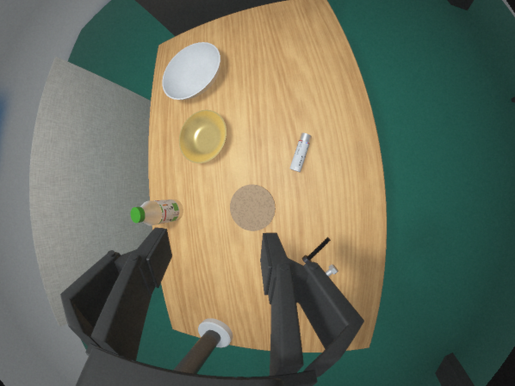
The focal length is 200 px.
Can you tell me how I should move the hand, sideways, vertically and forward or back, to get to the battery seen at (300, 152)? Roughly is fine. Reply in plain English.
=> Shift 5 in to the right, 1 in up and 9 in forward.
Can you tell me how I should move the hand, sideways, vertically and forward or back, to get to the bolt seen at (331, 270)? Roughly is fine. Reply in plain English.
=> Shift 7 in to the right, 7 in down and 5 in forward.
Can you tell me how I should move the hand, sideways, vertically and forward or back, to get to the bowl seen at (202, 136)? Roughly is fine. Reply in plain English.
=> Shift 3 in to the left, 2 in up and 13 in forward.
Can you tell me how I should move the hand, sideways, vertically and forward or back, to get to the bolt seen at (315, 251)? Roughly is fine. Reply in plain English.
=> Shift 6 in to the right, 6 in down and 6 in forward.
The bottle seen at (158, 211): nearer than 6.1 in to the end effector's fingertips? (Y/N)
=> N
